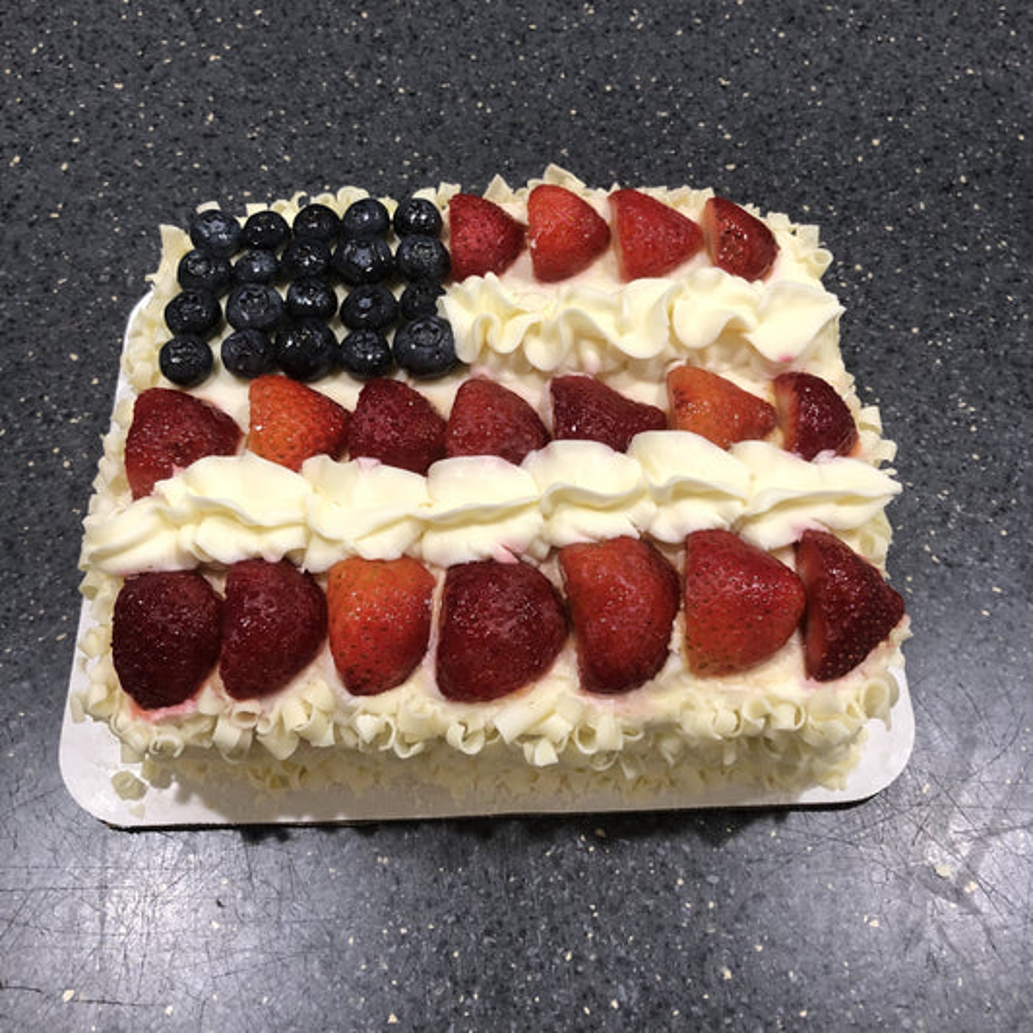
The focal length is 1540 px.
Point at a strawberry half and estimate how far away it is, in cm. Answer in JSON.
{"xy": [619, 611], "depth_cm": 52.0}
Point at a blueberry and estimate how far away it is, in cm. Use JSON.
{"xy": [307, 349], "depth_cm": 57.4}
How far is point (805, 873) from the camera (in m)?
0.620
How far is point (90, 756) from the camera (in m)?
0.619
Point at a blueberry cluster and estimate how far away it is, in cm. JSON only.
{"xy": [303, 295], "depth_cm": 58.5}
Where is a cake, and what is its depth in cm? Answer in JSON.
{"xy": [491, 499], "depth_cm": 53.7}
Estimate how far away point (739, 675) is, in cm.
53.7
